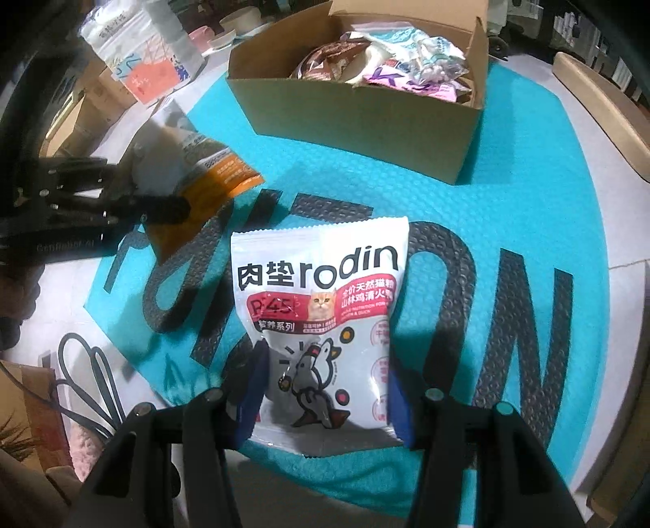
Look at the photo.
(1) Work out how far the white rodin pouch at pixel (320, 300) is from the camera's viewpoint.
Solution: About 0.109 m.
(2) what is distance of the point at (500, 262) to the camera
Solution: It's about 0.164 m away.
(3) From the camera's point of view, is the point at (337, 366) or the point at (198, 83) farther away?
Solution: I'd go with the point at (198, 83).
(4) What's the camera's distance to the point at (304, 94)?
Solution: Roughly 0.166 m from the viewpoint.
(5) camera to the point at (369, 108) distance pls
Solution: The camera is 0.154 m from the point at (369, 108).
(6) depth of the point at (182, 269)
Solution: Maybe 0.225 m.
